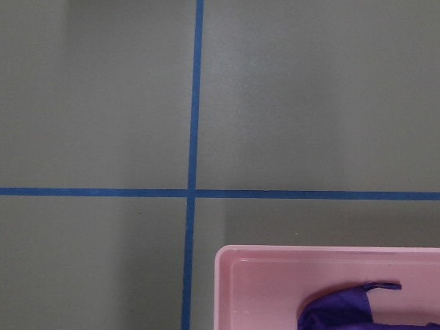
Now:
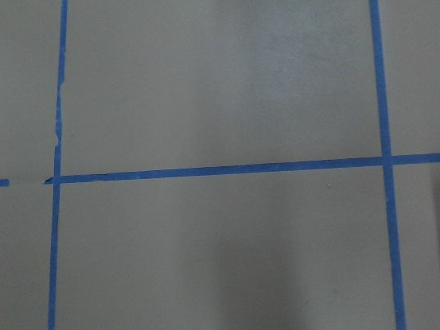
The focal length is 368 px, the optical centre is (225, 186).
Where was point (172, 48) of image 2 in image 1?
[20, 76]
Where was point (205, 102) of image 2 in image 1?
[42, 128]
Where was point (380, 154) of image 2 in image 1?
[186, 187]
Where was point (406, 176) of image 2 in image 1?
[203, 207]
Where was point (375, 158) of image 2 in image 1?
[182, 190]
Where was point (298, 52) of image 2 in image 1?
[130, 93]
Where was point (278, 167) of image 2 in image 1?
[98, 192]
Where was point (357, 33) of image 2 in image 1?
[181, 82]
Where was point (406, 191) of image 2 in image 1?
[204, 221]
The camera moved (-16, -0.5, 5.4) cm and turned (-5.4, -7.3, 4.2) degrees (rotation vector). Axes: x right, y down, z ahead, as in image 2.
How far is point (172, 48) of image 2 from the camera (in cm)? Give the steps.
In image 1: (20, 76)
Lens distortion: small
Without the rotation = (20, 76) rotated by (5.4, 7.3, -4.2) degrees = (64, 59)
Shift in x = 64 - 172 = -108 px
Pixels from centre = 64 - 225 = -161 px
Depth = (focal length × move right - pixels from centre × move ahead) / shift = (368 × (-16) - (-161) × 5.4) / (-108) = (-5888 - (-869.4)) / (-108) = -5018.6 / (-108) = 46.5 cm
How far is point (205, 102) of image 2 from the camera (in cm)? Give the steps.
In image 1: (42, 128)
Lens distortion: small
Without the rotation = (42, 128) rotated by (5.4, 7.3, -4.2) degrees = (90, 107)
Shift in x = 90 - 205 = -115 px
Pixels from centre = 90 - 225 = -135 px
Depth = (focal length × move right - pixels from centre × move ahead) / shift = (368 × (-16) - (-135) × 5.4) / (-115) = (-5888 - (-729)) / (-115) = -5159 / (-115) = 44.9 cm
